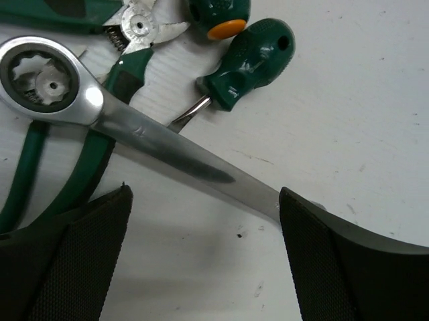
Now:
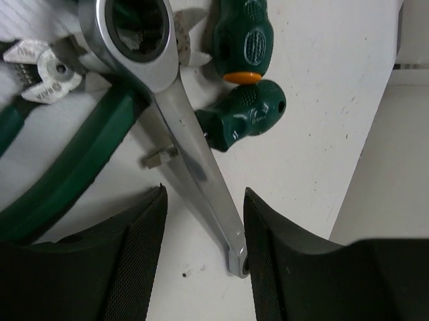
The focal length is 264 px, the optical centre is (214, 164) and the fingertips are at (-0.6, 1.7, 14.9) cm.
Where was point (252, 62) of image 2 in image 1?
[223, 10]
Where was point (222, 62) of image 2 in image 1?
[198, 23]
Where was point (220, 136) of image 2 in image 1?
[219, 97]
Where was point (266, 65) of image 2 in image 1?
[244, 5]
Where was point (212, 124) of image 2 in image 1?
[210, 88]
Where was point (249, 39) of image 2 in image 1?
out of view
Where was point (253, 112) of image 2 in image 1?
[247, 61]
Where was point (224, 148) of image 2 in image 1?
[229, 108]
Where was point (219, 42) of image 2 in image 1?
[189, 5]
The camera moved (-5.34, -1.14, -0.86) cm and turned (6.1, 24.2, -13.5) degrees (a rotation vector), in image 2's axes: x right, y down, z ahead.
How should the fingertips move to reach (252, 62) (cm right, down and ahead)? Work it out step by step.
Match in image 1: (223, 10)
Lens distortion: small
Corrected for the turn = (223, 10) rotated by (-6.1, -24.2, 13.5) degrees = (144, 32)
Disparity in x = 144 − 252 = -108 px
Pixels from centre = 144 − 214 = -70 px
Depth = (focal length × move right − pixels from centre × move ahead) / disparity = (264 × (-5.34) − (-70) × (-0.86)) / (-108) = (-1409.76 − 60.2) / (-108) = -1469.96 / (-108) = 13.6 cm
Right of the camera = (x − centre x) × depth / focal length = (252 − 214) × 13.6 / 264 = 2.0 cm
Down from the camera = (y − centre y) × depth / focal length = (62 − 164) × 13.6 / 264 = -5.3 cm
From the fingertips = (right, down, depth) − fingertips = (2.0, -5.3, 13.6) − (-0.6, 1.7, 14.9) = (2.6, -7.0, -1.3) cm
Is that point where the fingertips would close? no
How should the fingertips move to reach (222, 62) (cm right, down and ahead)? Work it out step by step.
Match in image 1: (198, 23)
Lens distortion: small
Corrected for the turn = (198, 23) rotated by (-6.1, -24.2, 13.5) degrees = (115, 33)
Disparity in x = 115 − 222 = -107 px
Pixels from centre = 115 − 214 = -99 px
Depth = (focal length × move right − pixels from centre × move ahead) / disparity = (264 × (-5.34) − (-99) × (-0.86)) / (-107) = (-1409.76 − 85.14) / (-107) = -1494.9 / (-107) = 14.0 cm
Right of the camera = (x − centre x) × depth / focal length = (222 − 214) × 14.0 / 264 = 0.4 cm
Down from the camera = (y − centre y) × depth / focal length = (62 − 164) × 14.0 / 264 = -5.4 cm
From the fingertips = (right, down, depth) − fingertips = (0.4, -5.4, 14.0) − (-0.6, 1.7, 14.9) = (1.0, -7.1, -0.9) cm
Is that point where the fingertips would close? no
